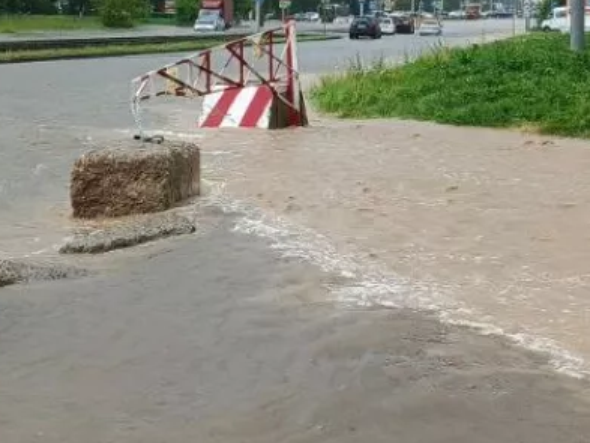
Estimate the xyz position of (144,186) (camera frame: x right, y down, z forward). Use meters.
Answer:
(-1.18, -0.28, 9.49)

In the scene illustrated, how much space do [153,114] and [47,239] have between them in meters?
10.6

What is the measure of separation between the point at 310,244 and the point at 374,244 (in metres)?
0.45

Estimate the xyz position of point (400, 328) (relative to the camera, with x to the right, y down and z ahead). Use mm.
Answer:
(527, 531, 5947)

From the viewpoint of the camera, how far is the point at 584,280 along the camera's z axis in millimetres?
6934

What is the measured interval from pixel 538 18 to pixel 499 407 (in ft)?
240

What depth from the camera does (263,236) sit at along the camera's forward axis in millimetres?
8534

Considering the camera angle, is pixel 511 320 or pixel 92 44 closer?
pixel 511 320

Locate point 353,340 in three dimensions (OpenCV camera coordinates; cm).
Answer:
(28, 57, 574)

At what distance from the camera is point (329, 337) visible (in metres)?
5.80

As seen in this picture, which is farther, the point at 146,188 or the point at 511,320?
the point at 146,188

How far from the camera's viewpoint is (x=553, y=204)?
940 centimetres

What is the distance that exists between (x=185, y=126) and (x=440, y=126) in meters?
3.83

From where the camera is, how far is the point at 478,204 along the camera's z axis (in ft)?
31.3

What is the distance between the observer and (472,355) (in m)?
5.45

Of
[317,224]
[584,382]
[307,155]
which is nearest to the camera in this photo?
[584,382]

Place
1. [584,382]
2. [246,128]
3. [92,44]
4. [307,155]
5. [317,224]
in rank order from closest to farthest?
[584,382]
[317,224]
[307,155]
[246,128]
[92,44]

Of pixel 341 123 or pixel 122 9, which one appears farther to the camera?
pixel 122 9

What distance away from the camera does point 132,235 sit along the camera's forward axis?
8136 mm

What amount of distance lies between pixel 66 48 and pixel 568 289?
38.6 m

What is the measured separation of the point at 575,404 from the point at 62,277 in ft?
11.6

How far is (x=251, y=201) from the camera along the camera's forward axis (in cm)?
1016

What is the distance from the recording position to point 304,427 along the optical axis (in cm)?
455
